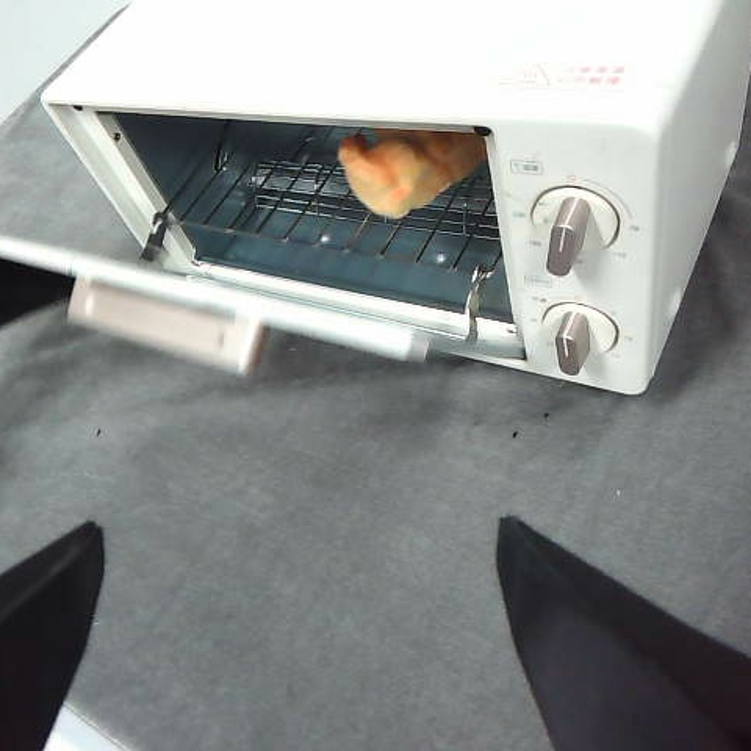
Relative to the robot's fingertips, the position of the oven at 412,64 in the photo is higher.
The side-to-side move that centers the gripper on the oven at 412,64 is 5.1 centimeters right.
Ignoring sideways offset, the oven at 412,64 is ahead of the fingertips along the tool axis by 24.8 centimeters.
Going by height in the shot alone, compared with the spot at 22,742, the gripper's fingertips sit higher.
